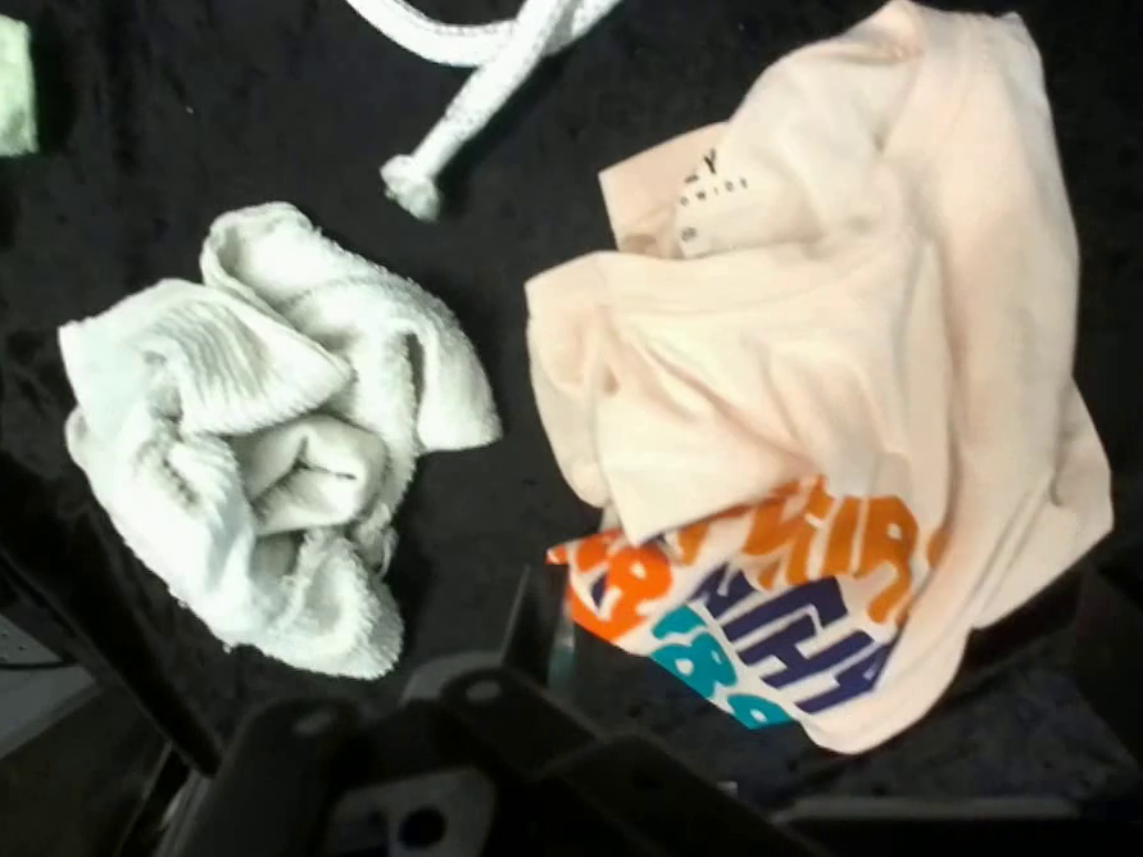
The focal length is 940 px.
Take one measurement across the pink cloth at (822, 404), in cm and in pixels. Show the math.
Actual size ≈ 23.9 cm
Edges: (757, 82), (890, 736)
Size in pixels = sqrt((890 - 757)^2 + (736 - 82)^2) = 667 px
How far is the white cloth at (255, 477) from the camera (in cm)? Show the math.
Actual size ≈ 14.4 cm
Edges: (140, 559), (462, 333)
Size in pixels = sqrt((462 - 140)^2 + (559 - 333)^2) = 393 px
Depth = focal length * actual size / size in pixels = 940 * 14.4 / 393 = 34.4 cm
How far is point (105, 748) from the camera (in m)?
1.48
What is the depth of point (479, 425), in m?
0.37
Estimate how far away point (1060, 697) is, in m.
0.36
